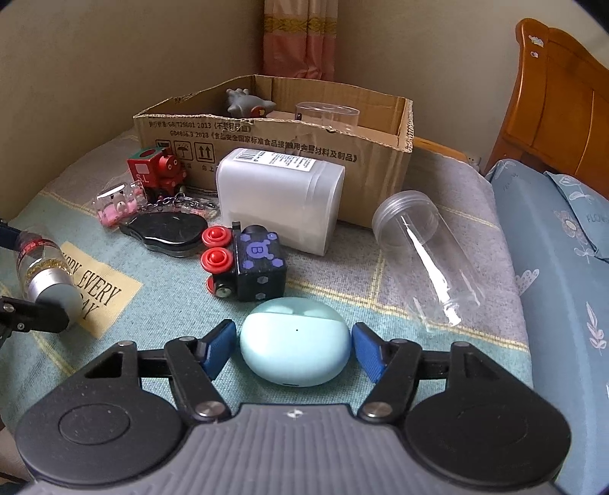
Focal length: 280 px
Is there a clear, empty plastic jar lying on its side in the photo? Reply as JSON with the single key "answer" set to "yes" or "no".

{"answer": "yes"}

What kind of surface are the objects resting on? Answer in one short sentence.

They are on a surface covered with a blue-green and grey cloth.

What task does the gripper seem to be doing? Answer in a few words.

Gripping a pale blue rounded case

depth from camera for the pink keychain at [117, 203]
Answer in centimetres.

21 cm

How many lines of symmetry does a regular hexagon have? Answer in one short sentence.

A regular hexagon has six lines of symmetry.

